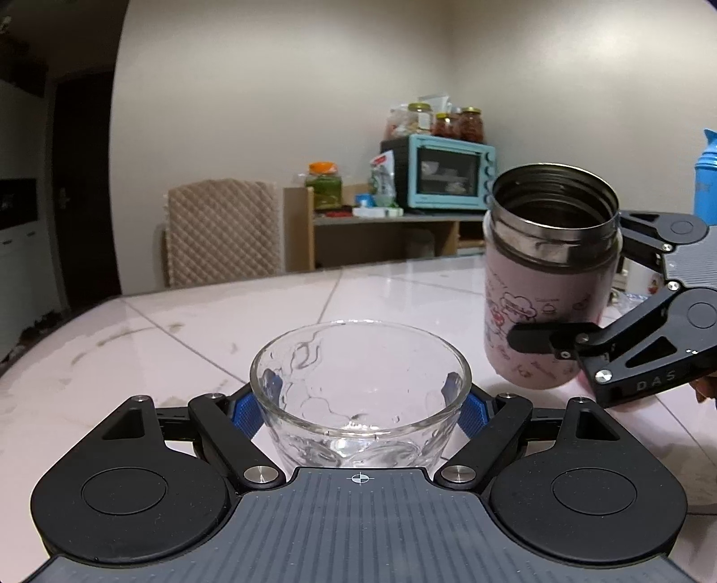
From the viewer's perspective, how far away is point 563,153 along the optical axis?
0.990 m

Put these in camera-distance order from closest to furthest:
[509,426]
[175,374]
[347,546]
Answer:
[347,546], [509,426], [175,374]

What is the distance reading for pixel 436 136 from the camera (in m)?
1.230

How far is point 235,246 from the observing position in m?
1.138

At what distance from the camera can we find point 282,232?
133.7 cm

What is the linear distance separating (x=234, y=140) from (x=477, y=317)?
45.01 inches

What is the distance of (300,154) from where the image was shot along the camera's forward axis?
1.263 meters

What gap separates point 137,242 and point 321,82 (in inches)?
38.68

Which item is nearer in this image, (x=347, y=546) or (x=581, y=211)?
(x=347, y=546)

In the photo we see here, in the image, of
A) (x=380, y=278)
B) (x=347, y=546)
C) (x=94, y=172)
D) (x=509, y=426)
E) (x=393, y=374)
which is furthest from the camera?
(x=94, y=172)

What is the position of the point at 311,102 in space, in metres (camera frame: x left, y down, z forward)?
(0.195, -0.785, 1.209)

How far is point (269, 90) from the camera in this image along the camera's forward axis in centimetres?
112.8

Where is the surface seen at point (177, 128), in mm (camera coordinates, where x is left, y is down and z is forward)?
(692, -632, 1036)

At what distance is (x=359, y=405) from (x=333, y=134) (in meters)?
1.349

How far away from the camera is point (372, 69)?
1.251 metres

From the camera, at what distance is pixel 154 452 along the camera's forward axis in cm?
6.2

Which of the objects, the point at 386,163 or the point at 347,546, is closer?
the point at 347,546

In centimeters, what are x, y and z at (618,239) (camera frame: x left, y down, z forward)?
(-13.2, -2.8, 13.3)

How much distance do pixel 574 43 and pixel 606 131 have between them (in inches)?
14.75

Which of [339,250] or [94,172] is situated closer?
[339,250]

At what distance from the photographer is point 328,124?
126.8cm

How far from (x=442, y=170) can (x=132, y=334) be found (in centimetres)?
121.1

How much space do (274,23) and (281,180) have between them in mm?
713
